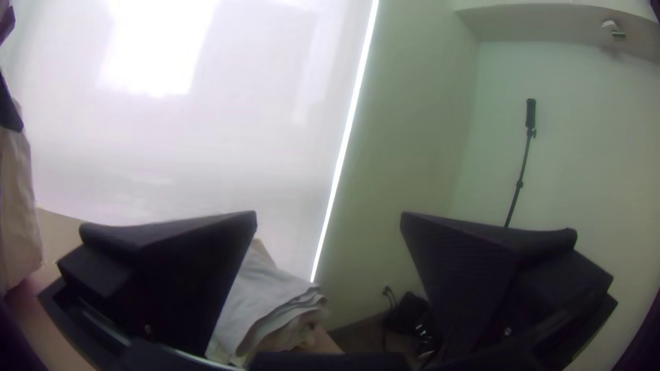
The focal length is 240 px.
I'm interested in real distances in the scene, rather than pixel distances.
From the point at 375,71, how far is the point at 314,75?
26.2 cm

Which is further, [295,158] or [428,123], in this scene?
[428,123]

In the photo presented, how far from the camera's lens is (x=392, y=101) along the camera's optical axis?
94.5 cm

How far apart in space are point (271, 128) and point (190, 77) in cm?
29.9

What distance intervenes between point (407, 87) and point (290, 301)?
95.9 cm

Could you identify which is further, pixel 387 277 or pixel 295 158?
pixel 387 277

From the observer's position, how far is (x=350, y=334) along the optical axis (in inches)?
47.14

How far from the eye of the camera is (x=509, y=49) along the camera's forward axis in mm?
1098

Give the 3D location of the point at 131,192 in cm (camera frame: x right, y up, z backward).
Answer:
(-58.5, -10.1, -50.5)

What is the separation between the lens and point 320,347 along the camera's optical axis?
0.28 m

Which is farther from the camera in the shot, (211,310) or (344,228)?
(344,228)

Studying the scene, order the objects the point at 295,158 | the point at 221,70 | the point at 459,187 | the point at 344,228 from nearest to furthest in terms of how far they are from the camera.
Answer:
the point at 221,70, the point at 295,158, the point at 344,228, the point at 459,187

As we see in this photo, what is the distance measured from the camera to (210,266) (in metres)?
0.07

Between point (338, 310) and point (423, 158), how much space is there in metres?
0.93

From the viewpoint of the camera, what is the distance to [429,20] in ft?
3.22

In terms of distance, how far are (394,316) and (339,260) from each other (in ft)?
2.65

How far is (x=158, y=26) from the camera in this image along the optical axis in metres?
0.46

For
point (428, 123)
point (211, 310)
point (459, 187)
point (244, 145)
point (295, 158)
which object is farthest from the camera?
point (459, 187)

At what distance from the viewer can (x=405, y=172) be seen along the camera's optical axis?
1074 millimetres

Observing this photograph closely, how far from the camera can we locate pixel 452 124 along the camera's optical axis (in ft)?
4.00

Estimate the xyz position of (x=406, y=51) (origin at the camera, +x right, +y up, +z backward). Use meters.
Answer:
(0.337, 0.472, -0.934)

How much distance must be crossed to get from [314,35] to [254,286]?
0.74m

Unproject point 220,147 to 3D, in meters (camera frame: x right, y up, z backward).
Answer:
(-0.325, 0.030, -0.643)
